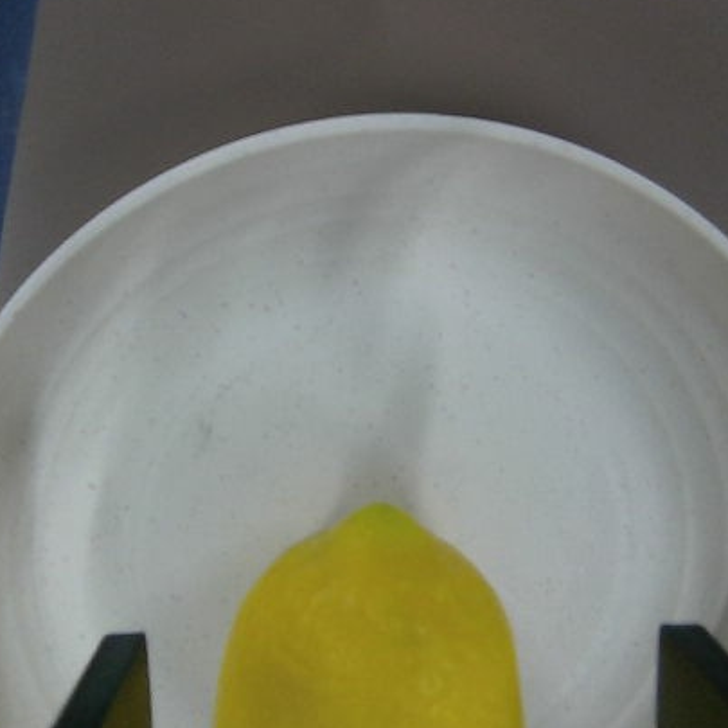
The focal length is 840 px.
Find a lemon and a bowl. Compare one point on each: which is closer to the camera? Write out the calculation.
Lemon: at (371, 669), depth ~ 14.4 cm
Bowl: at (450, 319), depth ~ 18.8 cm
Compare the depths: 14.4 < 18.8
Closer to the camera: lemon
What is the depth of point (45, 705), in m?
0.192
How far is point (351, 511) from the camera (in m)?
0.195
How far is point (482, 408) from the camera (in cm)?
19.2
